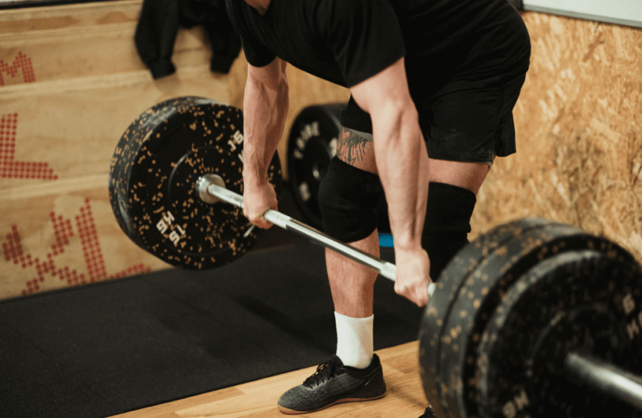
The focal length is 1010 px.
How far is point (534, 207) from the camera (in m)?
3.31
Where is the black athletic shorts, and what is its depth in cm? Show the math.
Pixel: (461, 119)
Opposite edges: (343, 125), (511, 116)
Size in the image = sqrt((511 - 343)^2 + (125 - 116)^2) = 168 px
Real size: about 39.0 cm
Depth = focal length * real size / size in the image = 1010 * 39.0 / 168 = 234.5 cm
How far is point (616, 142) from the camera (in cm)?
293.5
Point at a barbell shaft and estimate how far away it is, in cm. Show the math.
Pixel: (315, 236)
Opposite edges: (207, 187), (432, 290)
Size in the image = sqrt((432 - 207)^2 + (290 - 187)^2) = 247 px
Real size: about 57.0 cm
Depth = focal length * real size / size in the image = 1010 * 57.0 / 247 = 233.1 cm
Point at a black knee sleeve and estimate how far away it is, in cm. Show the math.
Pixel: (446, 224)
Opposite edges: (434, 280), (454, 186)
Size in the image = sqrt((454 - 434)^2 + (280 - 186)^2) = 96 px
Real size: about 22.1 cm
Depth = focal length * real size / size in the image = 1010 * 22.1 / 96 = 232.5 cm
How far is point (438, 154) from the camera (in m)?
2.36
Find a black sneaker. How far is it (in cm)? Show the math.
Pixel: (335, 386)
Opposite edges: (278, 401), (382, 373)
Size in the image = sqrt((382 - 278)^2 + (401 - 373)^2) = 108 px
Real size: about 28.0 cm
Depth = focal length * real size / size in the image = 1010 * 28.0 / 108 = 261.9 cm
